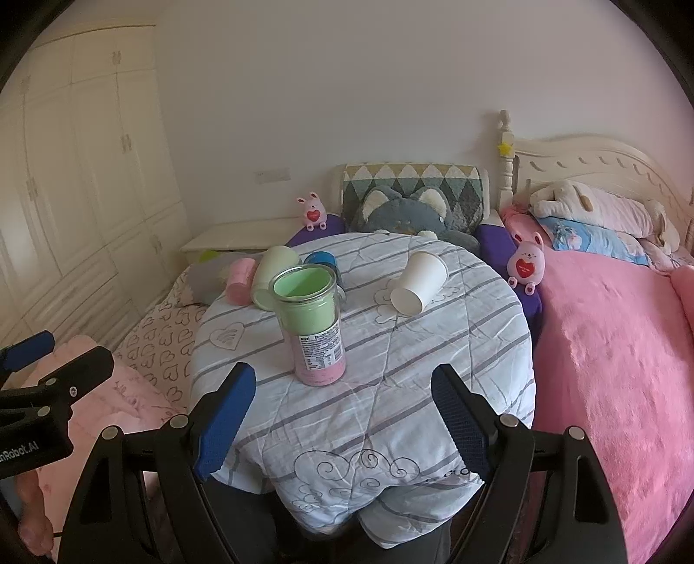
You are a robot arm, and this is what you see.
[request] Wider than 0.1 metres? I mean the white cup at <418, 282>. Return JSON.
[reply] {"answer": false}
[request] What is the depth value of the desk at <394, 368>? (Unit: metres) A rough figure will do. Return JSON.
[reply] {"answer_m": 0.31}
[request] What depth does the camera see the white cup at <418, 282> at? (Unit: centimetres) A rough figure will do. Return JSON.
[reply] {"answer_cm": 37}
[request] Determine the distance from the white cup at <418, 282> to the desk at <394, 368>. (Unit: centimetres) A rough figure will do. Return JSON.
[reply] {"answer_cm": 13}
